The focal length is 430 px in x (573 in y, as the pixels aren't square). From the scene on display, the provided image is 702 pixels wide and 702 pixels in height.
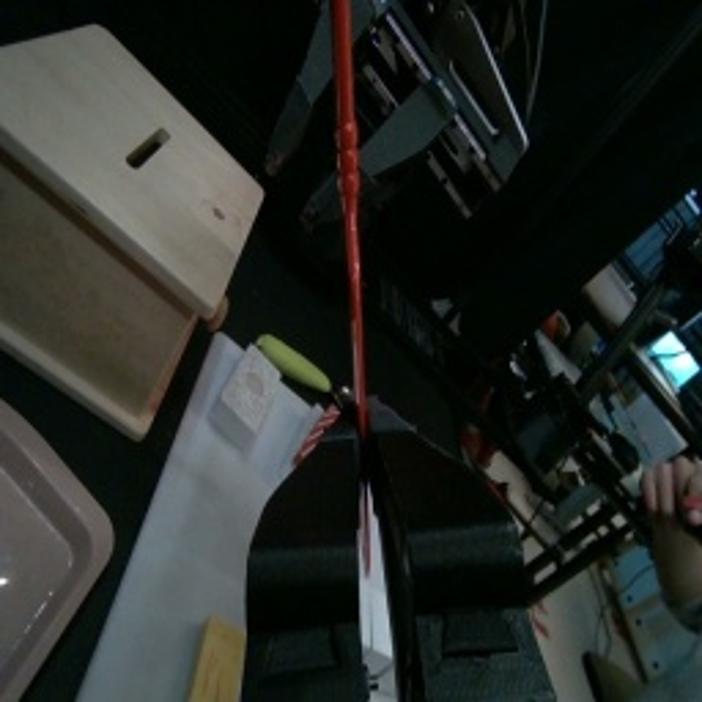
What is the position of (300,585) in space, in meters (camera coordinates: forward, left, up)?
(0.070, 0.008, -0.028)

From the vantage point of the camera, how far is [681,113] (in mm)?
699

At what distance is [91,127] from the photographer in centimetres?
24.7

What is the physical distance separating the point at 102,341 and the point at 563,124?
732 millimetres

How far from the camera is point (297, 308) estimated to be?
0.515 metres

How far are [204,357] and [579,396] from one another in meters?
0.693

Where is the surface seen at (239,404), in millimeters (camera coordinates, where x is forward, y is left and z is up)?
(340, 88, -30)

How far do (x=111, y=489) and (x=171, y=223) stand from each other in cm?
12.9

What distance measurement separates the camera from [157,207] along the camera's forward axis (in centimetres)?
25.3

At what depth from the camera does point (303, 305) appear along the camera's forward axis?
1.726 ft

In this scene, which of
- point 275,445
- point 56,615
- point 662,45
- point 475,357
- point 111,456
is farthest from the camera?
point 475,357

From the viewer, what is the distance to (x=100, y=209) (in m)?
0.221

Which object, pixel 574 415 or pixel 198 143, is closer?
pixel 198 143

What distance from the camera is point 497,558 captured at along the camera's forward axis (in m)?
0.071

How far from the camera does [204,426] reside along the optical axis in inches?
13.12

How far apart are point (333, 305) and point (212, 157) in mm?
273

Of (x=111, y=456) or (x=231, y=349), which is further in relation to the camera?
(x=231, y=349)

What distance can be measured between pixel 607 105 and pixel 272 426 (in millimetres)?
681

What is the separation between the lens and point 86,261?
0.781 ft

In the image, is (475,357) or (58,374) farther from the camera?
(475,357)

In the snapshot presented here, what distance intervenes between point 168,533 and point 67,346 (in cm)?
10.8

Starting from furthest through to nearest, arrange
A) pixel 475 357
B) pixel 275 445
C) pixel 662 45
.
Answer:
1. pixel 475 357
2. pixel 662 45
3. pixel 275 445

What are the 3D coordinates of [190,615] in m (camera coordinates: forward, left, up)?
(0.258, 0.097, -0.119)
